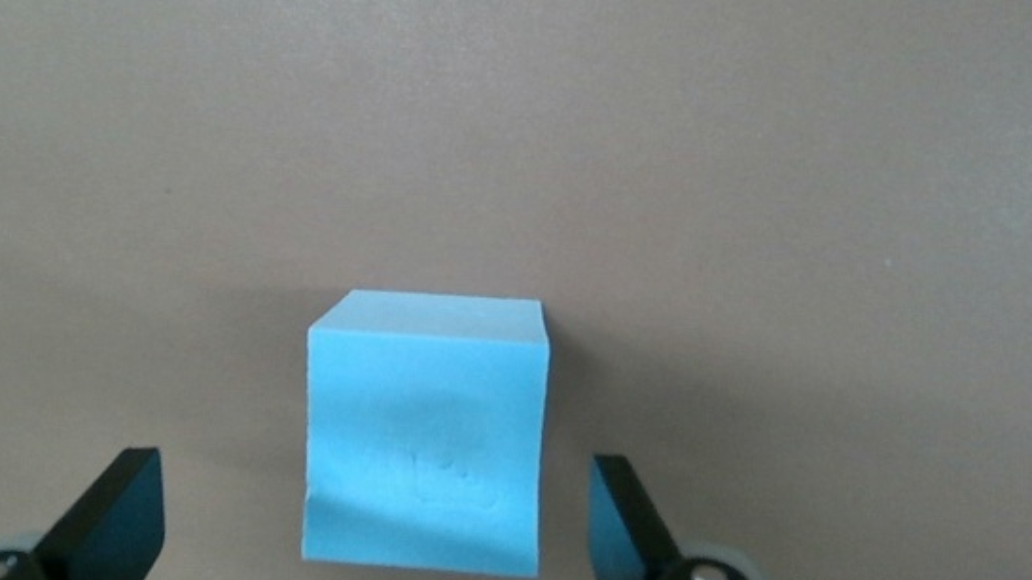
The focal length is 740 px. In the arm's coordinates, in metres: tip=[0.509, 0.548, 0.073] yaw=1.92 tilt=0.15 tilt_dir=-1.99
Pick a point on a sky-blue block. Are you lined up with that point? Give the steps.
Sky-blue block: pixel (428, 383)
Going straight down, the gripper lands at: (391, 448)
Offset right in the picture ≈ 0.010 m
Offset up in the picture ≈ 0.016 m
Picture right, in the arm's axes = (cos(yaw), sin(yaw)) = (cos(1.92), sin(1.92)) = (-0.342, 0.940)
Picture up, in the arm's axes = (-sin(yaw), cos(yaw)) = (-0.940, -0.342)
Move = offset right × picture right + offset up × picture up = 0.010 × (-0.342, 0.940) + 0.016 × (-0.940, -0.342) = (-0.018, 0.004) m
New position = tip + move = (0.509, 0.548) + (-0.018, 0.004) = (0.491, 0.552) m
Length of the move = √((-0.018)² + 0.004²) = 0.018 m
Lined up (within 0.02 m)? 0.018 < 0.02, so yes
